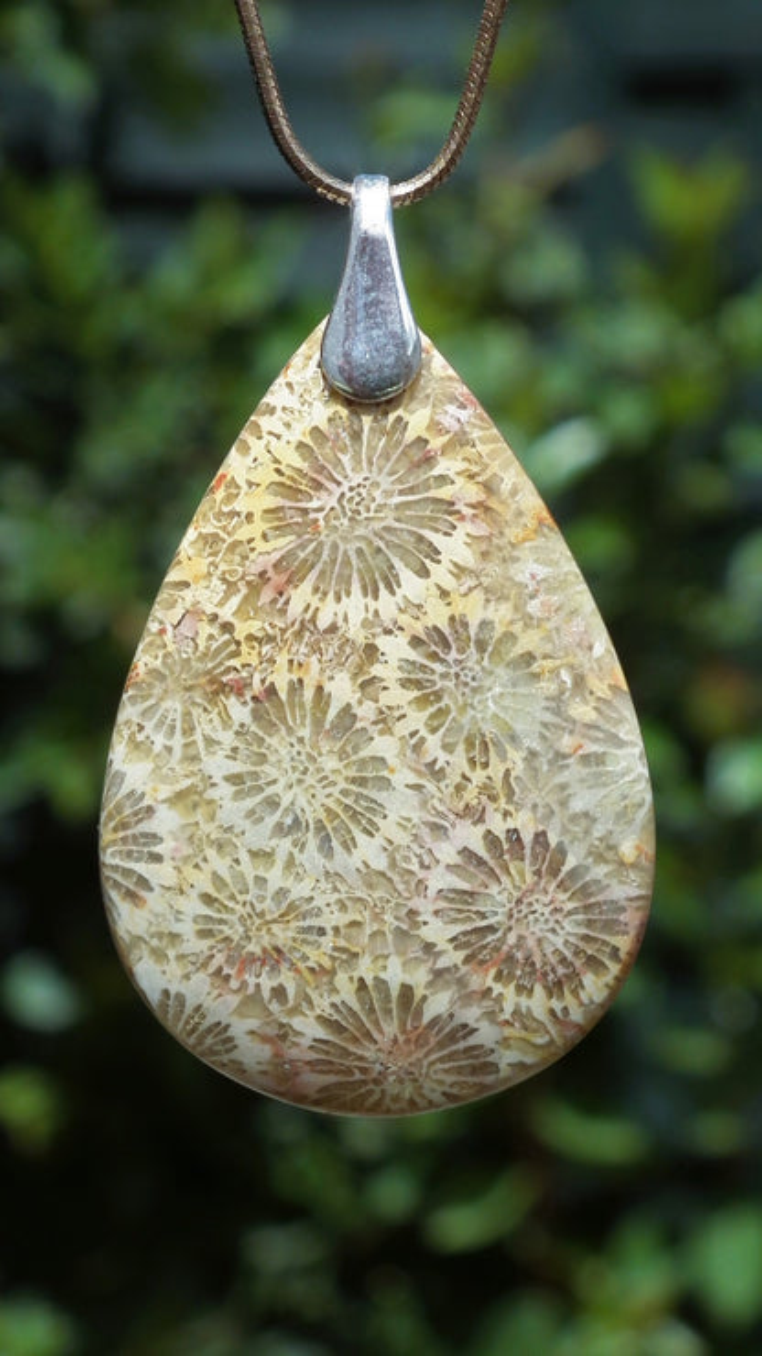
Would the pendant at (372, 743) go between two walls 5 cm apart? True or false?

true

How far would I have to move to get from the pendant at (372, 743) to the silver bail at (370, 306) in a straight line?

2.6 cm

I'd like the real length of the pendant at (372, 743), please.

5.7 cm

